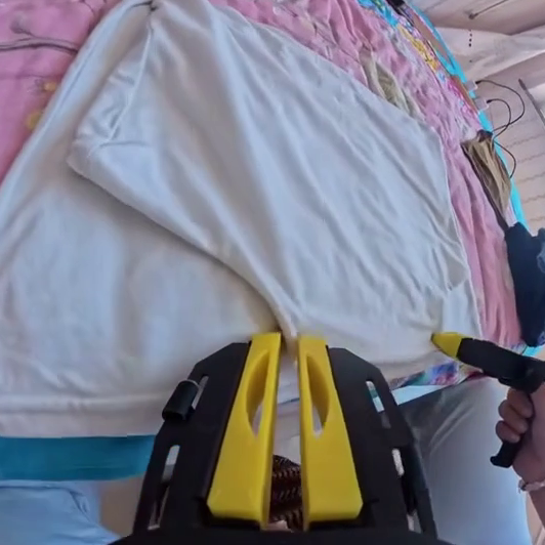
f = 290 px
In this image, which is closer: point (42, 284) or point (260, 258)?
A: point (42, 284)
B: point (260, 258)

A

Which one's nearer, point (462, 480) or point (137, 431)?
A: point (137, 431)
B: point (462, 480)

A

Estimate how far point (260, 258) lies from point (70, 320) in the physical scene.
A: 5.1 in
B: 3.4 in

A

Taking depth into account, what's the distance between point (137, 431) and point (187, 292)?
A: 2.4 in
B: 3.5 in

B

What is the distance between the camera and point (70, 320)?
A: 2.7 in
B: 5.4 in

B

